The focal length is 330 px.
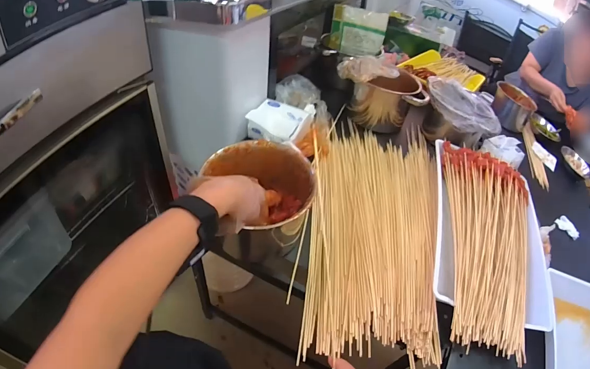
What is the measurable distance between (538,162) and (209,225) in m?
0.928

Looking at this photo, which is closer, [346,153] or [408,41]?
[346,153]

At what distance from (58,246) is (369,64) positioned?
71.8cm

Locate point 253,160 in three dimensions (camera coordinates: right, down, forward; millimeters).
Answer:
(-62, -37, 483)

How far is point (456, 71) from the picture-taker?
1.012 metres

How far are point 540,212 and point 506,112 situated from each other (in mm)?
373

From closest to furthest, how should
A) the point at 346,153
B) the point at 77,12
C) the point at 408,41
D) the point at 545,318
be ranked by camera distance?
1. the point at 77,12
2. the point at 545,318
3. the point at 346,153
4. the point at 408,41

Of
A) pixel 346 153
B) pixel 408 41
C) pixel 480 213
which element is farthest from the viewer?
pixel 408 41

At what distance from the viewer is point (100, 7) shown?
370 millimetres

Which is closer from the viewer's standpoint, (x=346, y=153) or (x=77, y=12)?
(x=77, y=12)

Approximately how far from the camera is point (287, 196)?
51.2 cm

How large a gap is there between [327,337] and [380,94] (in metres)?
0.510

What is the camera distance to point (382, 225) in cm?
52.0

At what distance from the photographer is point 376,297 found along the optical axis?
1.406ft

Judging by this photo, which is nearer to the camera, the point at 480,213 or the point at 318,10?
the point at 480,213

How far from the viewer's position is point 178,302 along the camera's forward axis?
846 millimetres

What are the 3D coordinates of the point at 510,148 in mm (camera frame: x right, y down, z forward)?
(539, -100, 675)

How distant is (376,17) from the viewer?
770 millimetres

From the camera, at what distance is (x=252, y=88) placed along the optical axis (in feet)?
2.088

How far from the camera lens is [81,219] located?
1.973 feet

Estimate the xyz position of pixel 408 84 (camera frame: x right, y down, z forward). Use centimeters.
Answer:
(31.1, -27.1, 81.3)

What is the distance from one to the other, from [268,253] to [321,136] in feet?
0.922

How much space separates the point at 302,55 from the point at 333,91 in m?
0.140
